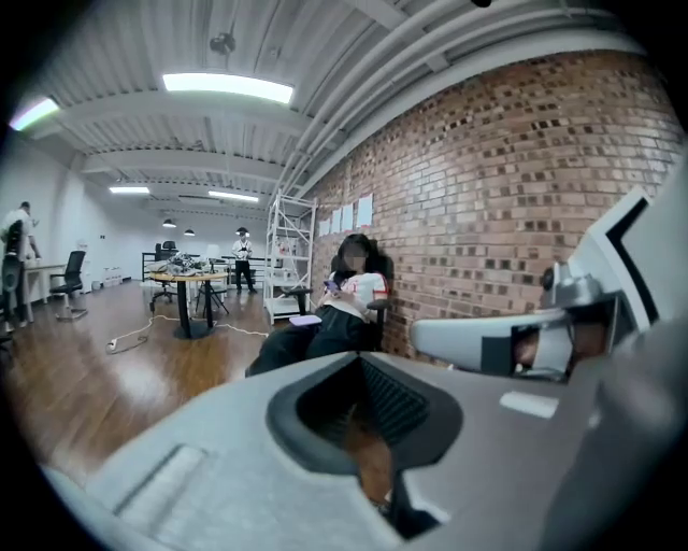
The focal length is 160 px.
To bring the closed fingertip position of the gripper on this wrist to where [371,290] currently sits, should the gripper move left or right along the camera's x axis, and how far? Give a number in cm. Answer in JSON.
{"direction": "right", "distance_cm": 11.9}

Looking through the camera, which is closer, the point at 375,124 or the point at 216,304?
the point at 375,124

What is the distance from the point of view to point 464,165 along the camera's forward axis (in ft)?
2.281

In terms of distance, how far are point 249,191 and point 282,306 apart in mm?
3596

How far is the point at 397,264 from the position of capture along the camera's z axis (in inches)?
43.61

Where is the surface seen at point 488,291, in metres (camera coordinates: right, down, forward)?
(0.655, 0.089, 0.631)

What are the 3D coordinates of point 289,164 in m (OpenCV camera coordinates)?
(-0.980, -1.743, 2.226)

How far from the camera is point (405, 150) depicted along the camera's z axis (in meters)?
1.031

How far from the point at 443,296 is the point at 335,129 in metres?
1.948

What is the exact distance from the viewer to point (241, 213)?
403.1 centimetres

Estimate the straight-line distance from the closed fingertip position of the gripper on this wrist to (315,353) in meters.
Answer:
0.620

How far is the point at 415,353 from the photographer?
93.9 centimetres

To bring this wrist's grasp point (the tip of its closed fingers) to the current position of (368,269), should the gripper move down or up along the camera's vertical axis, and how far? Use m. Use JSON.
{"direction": "up", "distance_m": 0.074}

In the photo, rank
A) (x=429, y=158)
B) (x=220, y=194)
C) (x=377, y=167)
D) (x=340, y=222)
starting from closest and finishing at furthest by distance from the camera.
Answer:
1. (x=429, y=158)
2. (x=377, y=167)
3. (x=340, y=222)
4. (x=220, y=194)

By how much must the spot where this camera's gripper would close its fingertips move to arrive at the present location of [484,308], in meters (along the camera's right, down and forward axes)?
(0.635, 0.119, 0.531)

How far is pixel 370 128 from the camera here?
135.7cm

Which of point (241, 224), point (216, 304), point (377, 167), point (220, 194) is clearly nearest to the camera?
point (377, 167)

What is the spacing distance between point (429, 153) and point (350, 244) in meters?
0.823

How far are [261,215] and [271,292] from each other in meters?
3.337

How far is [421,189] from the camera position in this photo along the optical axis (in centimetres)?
94.3

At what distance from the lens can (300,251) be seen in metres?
2.816

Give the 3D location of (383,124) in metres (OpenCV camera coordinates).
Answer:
(0.308, -1.409, 1.202)

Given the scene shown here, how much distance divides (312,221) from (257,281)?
313.0 centimetres

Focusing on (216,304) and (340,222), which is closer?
(340,222)

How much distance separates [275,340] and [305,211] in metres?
2.552

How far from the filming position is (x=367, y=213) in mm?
1395
